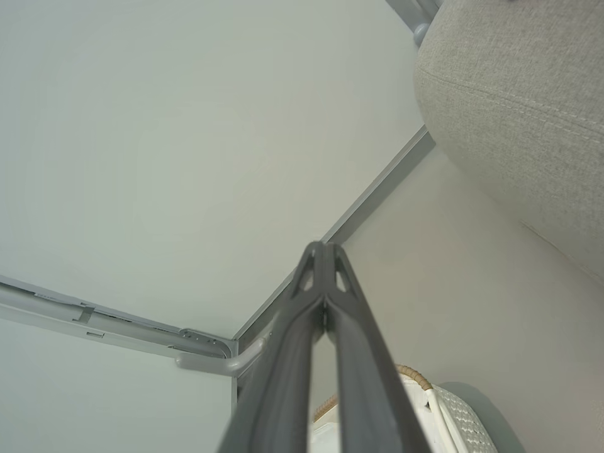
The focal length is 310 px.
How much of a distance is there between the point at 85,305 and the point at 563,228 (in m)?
0.981

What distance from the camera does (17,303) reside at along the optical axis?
686 millimetres

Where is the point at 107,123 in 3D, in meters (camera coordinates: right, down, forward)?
(-0.360, -0.191, 0.574)

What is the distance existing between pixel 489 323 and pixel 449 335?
6.9cm

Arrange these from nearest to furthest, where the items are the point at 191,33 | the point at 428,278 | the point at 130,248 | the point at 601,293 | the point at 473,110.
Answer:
1. the point at 473,110
2. the point at 601,293
3. the point at 191,33
4. the point at 428,278
5. the point at 130,248

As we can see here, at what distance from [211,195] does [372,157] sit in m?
0.375

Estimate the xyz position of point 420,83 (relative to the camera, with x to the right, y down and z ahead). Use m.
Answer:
(0.137, -0.164, 0.347)

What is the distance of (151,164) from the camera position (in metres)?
0.634

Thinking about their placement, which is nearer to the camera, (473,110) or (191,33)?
(473,110)

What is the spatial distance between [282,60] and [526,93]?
0.462 meters

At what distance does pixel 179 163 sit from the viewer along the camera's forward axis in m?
0.643

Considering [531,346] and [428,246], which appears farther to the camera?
[428,246]

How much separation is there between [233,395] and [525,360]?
0.706m

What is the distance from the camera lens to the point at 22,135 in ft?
1.821

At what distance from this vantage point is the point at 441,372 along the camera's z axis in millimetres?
496

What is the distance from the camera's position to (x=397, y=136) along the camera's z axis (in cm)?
68.5

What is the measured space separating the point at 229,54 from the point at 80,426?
2.479 ft

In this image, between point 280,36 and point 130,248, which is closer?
point 280,36

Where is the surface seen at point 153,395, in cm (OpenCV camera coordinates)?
(-34.2, 39.0, 71.2)

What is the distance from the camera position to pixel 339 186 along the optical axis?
0.735m

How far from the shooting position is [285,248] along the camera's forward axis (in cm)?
81.6

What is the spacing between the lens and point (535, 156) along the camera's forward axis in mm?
208

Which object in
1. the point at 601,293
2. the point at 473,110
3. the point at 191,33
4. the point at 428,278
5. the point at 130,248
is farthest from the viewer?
the point at 130,248
